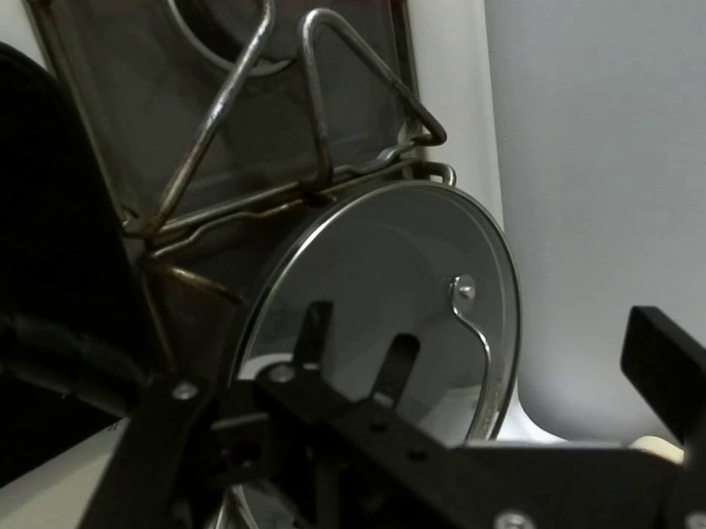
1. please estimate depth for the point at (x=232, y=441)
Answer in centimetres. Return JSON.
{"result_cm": 11}
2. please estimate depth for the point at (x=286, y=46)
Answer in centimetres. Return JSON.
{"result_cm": 29}
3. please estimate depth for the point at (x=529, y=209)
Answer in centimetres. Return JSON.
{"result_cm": 47}
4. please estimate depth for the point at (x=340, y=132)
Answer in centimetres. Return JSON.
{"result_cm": 33}
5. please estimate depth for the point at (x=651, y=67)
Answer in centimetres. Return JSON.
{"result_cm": 36}
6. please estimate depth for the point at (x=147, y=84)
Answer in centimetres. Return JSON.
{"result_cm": 25}
